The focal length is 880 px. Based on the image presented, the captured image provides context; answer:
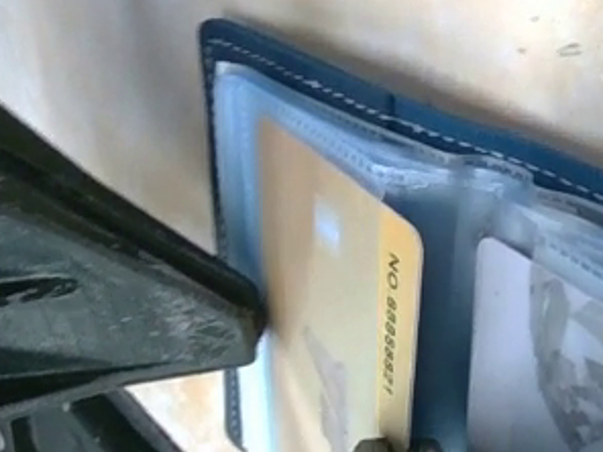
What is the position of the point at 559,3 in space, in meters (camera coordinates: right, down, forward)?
(0.034, -0.029, 0.117)

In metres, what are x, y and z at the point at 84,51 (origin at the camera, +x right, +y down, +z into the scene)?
(-0.054, -0.043, 0.240)

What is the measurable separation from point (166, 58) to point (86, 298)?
0.06m

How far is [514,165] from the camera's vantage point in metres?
0.12

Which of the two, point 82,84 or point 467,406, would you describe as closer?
point 467,406

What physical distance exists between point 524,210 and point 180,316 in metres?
0.08

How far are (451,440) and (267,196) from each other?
5.8 centimetres

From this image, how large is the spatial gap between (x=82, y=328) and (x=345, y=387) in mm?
53

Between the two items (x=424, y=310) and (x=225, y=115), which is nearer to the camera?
(x=424, y=310)

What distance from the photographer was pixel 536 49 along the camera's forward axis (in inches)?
4.79

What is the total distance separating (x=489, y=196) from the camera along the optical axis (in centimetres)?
12.2

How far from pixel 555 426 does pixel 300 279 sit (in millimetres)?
62

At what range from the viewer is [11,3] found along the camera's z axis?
27.2cm

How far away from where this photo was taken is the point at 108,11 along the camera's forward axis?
223 millimetres

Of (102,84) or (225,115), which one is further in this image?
(102,84)

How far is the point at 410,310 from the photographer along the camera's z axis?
130 millimetres

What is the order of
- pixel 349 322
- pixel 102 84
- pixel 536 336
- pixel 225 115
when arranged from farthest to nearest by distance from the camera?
1. pixel 102 84
2. pixel 225 115
3. pixel 349 322
4. pixel 536 336

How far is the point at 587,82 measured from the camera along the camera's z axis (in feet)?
0.38

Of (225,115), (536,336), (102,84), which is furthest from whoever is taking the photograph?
(102,84)

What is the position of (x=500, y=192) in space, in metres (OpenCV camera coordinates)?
(0.028, -0.005, 0.121)

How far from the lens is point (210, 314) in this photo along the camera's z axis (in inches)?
6.67

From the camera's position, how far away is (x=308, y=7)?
160 mm

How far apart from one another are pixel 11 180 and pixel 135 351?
38 millimetres
